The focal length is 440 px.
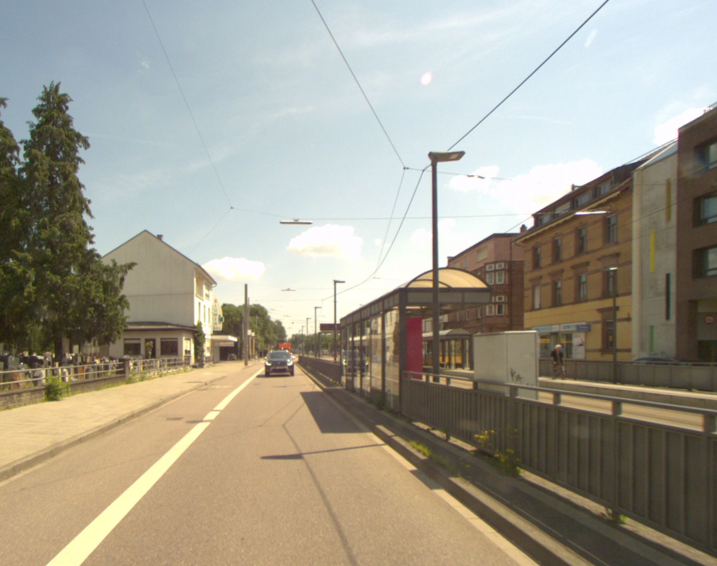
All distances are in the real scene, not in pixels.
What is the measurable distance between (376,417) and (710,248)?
90.4 ft

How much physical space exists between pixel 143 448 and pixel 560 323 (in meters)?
40.0

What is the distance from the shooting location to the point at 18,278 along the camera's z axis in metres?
19.7

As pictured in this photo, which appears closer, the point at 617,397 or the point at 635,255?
the point at 617,397

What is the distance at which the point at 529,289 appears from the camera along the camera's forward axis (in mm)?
46594

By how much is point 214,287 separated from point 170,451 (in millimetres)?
48436

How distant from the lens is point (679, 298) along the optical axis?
3040 cm

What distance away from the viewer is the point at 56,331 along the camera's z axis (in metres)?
20.4

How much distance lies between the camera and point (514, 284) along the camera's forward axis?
53.5 m

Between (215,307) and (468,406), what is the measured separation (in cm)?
4945

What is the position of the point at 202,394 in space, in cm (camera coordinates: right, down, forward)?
(-621, 433, 1612)

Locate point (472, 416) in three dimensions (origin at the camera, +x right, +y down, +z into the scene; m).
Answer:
(1.39, 1.75, 5.92)

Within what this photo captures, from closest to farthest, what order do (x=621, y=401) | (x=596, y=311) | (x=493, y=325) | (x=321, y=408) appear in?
(x=321, y=408), (x=621, y=401), (x=596, y=311), (x=493, y=325)

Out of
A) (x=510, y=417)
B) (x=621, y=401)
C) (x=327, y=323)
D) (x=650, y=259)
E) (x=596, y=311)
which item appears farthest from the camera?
(x=596, y=311)

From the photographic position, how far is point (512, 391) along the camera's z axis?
529 cm

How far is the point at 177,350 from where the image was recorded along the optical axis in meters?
40.5

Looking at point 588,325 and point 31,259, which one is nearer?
point 31,259

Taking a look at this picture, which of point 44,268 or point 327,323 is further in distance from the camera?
point 327,323

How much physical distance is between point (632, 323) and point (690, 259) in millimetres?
5505

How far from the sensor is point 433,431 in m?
7.16

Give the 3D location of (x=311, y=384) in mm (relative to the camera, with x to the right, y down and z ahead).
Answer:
(-2236, 4518, 19250)

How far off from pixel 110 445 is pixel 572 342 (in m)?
42.1

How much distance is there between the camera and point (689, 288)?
29926 millimetres
